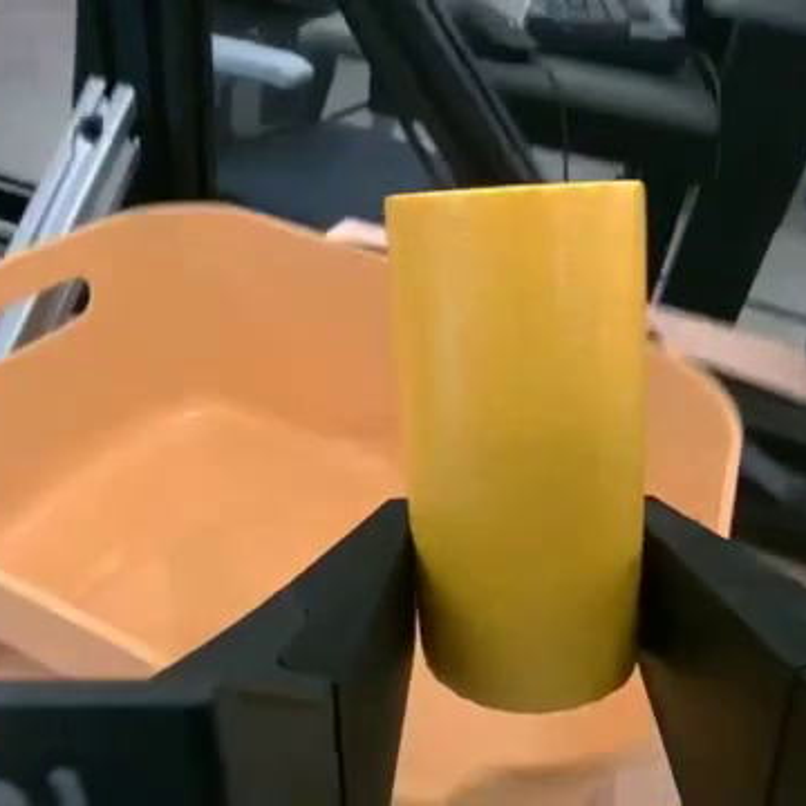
A ruler laid along the yellow block would read about 6.1cm.
A grasp on the yellow block requires a jaw opening of about 2.8cm.
